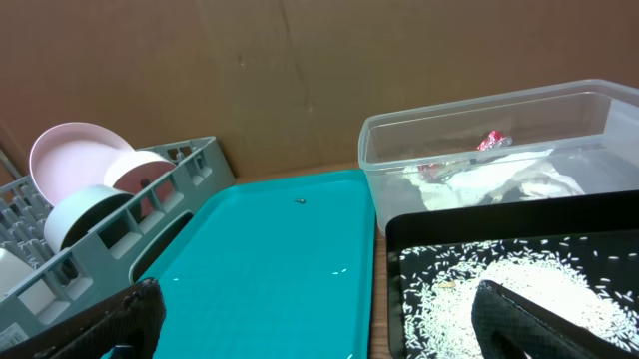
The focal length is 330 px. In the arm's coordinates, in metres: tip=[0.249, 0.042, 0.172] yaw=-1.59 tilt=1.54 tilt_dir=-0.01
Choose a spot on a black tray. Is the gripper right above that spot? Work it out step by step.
Black tray: pixel (597, 215)
Spot straight below the gripper: below the image
Error right in the image ≈ 0.248 m
Error up in the image ≈ 0.205 m
Image right, in the arm's axes = (cos(yaw), sin(yaw)) = (cos(-1.59), sin(-1.59)) = (-0.019, -1.000)
Image up, in the arm's axes = (-sin(yaw), cos(yaw)) = (1.000, -0.019)
Move = error right × image right + error up × image up = 0.248 × (-0.019, -1.000) + 0.205 × (1.000, -0.019) = (0.200, -0.252) m
Goal = tip + move = (0.249, 0.042) + (0.200, -0.252) = (0.449, -0.210) m
Distance to move = √(0.200² + (-0.252)²) = 0.322 m
Lined up (within 0.02 m)? 0.322 ≥ 0.02, so no
